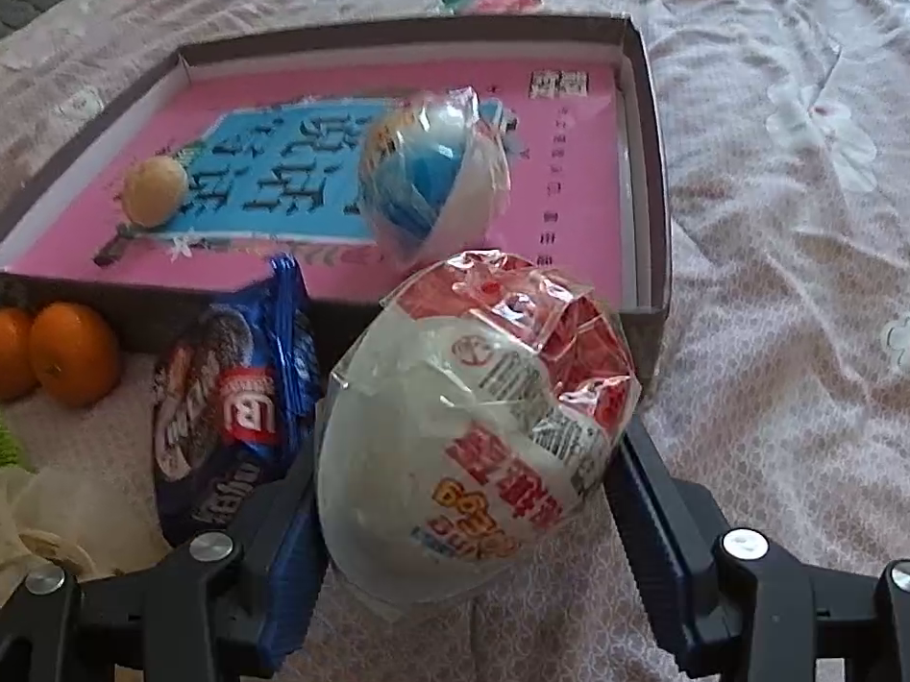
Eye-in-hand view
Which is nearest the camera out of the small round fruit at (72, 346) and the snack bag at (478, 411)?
the snack bag
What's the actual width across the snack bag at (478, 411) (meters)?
about 0.044 m
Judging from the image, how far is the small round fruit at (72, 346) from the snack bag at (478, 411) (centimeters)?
about 16.3 cm
